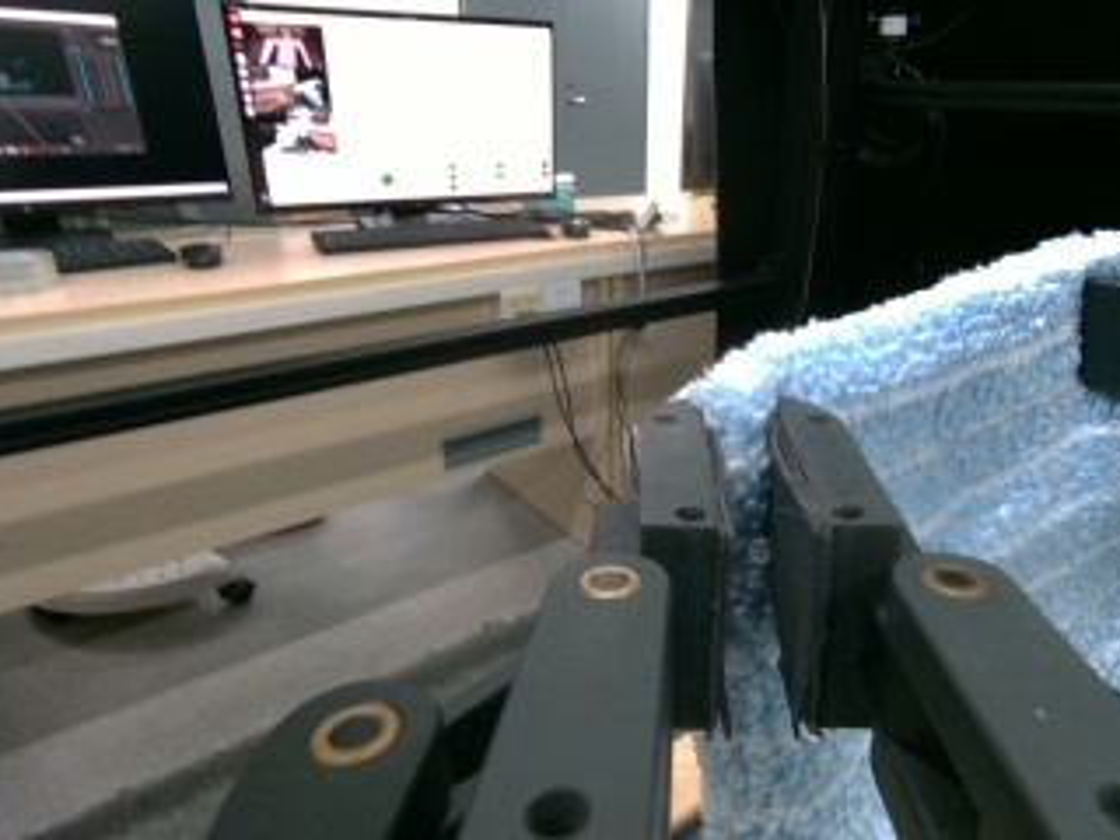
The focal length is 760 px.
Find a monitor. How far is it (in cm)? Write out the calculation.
Position in the image: (393, 103)
Edges: (239, 108), (551, 108)
Size in the image = 551 − 239 = 312 px
True size ≈ 60.1 cm
Depth = focal length × true size / size in the image = 760 × 60.1 / 312 = 146.4 cm
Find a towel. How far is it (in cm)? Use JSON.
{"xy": [1037, 470], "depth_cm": 16.7}
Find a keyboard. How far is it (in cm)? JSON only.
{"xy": [421, 236], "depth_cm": 143.9}
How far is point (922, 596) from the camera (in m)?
0.068
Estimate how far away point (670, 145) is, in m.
5.008
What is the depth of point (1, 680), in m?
1.381
